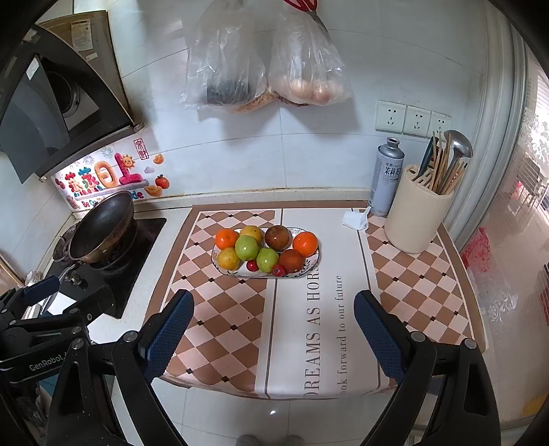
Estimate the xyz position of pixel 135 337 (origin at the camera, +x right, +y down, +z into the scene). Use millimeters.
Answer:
(-61, 47, 71)

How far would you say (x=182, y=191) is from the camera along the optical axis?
714 mm

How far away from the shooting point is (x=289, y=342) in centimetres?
39.4

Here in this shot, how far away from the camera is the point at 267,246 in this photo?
1.838ft

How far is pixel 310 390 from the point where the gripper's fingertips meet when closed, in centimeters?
33.3

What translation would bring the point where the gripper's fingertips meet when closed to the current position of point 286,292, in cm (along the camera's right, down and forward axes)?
(3.0, 10.2, 34.9)

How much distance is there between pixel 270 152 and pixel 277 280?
1.177 ft

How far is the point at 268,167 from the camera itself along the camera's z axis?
2.054 feet

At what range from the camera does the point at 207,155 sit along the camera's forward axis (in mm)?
601

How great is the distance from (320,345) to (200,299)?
11.88 inches

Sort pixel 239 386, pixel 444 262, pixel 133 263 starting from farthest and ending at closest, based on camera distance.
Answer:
pixel 133 263 → pixel 444 262 → pixel 239 386

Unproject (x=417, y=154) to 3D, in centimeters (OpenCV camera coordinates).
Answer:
(45.0, -24.2, 51.2)

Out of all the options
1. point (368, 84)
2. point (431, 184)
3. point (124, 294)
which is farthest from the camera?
point (124, 294)

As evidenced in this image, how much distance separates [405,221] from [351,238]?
0.164m

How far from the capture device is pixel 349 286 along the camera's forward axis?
46.6 cm

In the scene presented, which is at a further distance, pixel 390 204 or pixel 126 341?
pixel 390 204

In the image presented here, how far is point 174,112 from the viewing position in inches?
19.34

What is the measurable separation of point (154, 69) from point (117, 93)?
0.131 meters

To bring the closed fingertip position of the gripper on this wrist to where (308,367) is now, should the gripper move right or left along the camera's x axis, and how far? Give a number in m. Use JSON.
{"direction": "right", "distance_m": 0.069}

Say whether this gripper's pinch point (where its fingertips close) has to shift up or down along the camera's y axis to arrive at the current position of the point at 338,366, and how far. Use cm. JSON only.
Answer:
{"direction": "down", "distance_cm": 22.8}

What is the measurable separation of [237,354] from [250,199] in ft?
1.602

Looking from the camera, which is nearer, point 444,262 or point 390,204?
point 444,262

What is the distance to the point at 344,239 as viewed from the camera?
0.567 m

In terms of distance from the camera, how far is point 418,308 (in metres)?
0.393

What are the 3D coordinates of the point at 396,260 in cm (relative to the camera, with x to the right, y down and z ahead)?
(33.0, 7.6, 49.3)

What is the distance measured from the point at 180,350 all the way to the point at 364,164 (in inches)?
27.80

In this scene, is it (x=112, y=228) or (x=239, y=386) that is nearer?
(x=239, y=386)
